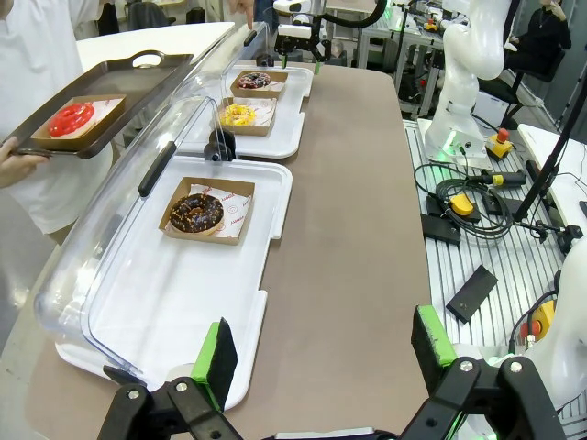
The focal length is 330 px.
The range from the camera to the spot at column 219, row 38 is 1293 mm.
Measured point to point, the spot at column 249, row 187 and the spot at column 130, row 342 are 335 mm apart.
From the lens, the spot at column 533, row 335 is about 505 mm away.
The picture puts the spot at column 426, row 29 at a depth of 1975 mm.
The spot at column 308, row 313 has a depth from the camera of 471 mm.
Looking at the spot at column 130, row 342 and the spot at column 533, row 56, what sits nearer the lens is the spot at column 130, row 342.
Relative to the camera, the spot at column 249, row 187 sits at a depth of 599 mm.
